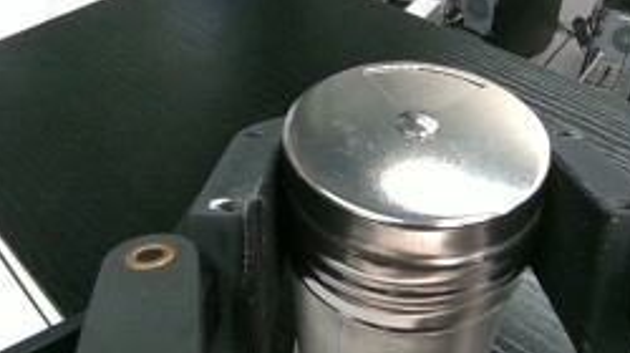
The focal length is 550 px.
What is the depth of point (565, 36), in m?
1.927
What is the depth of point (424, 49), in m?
0.255
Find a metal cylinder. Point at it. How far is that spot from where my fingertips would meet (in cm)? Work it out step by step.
Where the fingertips would meet: at (395, 171), depth ≈ 11.2 cm
Metal cylinder: at (417, 147), depth ≈ 7.6 cm
Ahead = object depth - fingertip depth = 7.6 - 11.2 = -3.6 cm
Right of the fingertips ≈ 0.0 cm
Down from the fingertips ≈ -0.6 cm
Straight-line distance = sqrt(ahead^2 + right^2 + down^2) = sqrt((-3.6)^2 + 0.0^2 + (-0.6)^2) = 3.6 cm
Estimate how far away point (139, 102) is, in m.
0.226
